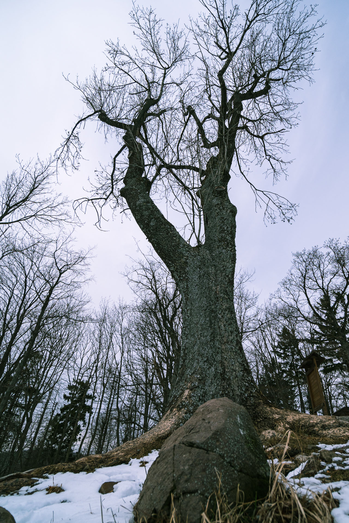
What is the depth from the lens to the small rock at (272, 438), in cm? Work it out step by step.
Opposite edges: (259, 436), (283, 436)
Actual size across the line of sight ≈ 24.9 cm
Apparent size = 283 - 259 = 24 px
Focal length ≈ 260 px
Distance = focal length * actual size / apparent size = 260 * 24.9 / 24 = 269.8 cm
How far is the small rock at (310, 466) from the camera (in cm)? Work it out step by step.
Opposite edges: (299, 476), (320, 460)
Actual size across the line of sight ≈ 17.1 cm
Apparent size = sqrt((320 - 299)^2 + (476 - 460)^2) = 26 px
Distance = focal length * actual size / apparent size = 260 * 17.1 / 26 = 171.0 cm
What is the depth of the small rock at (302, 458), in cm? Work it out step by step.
Opposite edges: (295, 462), (309, 456)
Actual size across the line of sight ≈ 12.0 cm
Apparent size = sqrt((309 - 295)^2 + (462 - 456)^2) = 15 px
Distance = focal length * actual size / apparent size = 260 * 12.0 / 15 = 208.0 cm
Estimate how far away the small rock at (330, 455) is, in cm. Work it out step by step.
Opposite edges: (319, 456), (338, 456)
Actual size across the line of sight ≈ 14.0 cm
Apparent size = 338 - 319 = 19 px
Distance = focal length * actual size / apparent size = 260 * 14.0 / 19 = 191.6 cm
